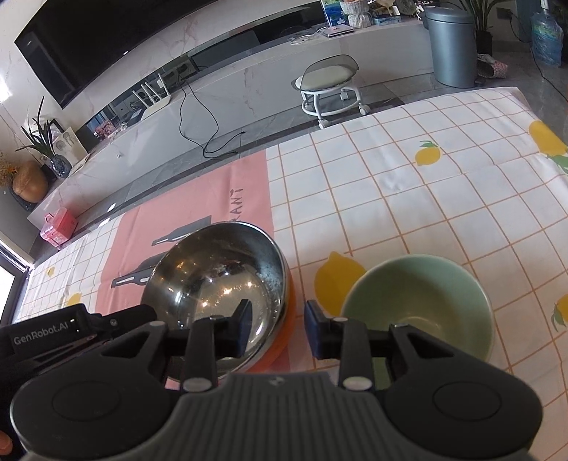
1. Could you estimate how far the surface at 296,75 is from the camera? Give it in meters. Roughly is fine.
1.16 metres
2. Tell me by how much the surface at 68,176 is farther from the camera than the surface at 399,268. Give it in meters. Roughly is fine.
1.23 metres
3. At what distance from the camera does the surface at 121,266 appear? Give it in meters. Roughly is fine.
0.35 metres
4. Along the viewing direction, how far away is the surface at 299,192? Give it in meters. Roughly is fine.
0.31 metres
